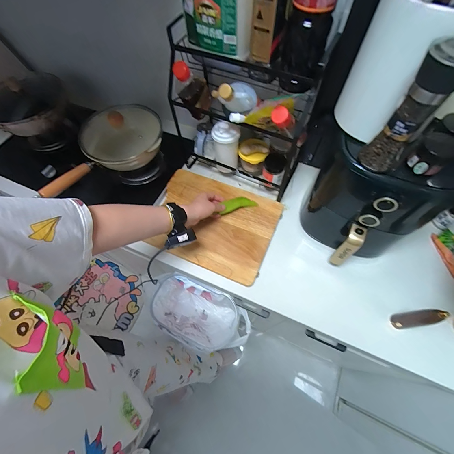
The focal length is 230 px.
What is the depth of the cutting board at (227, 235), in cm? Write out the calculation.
Edges: (165, 194), (272, 237)
Real size ≈ 34.8 cm
Size in the image = √((272 - 165)² + (237 - 194)²) = 115 px
Depth = focal length × real size / size in the image = 230 × 34.8 / 115 = 69.6 cm
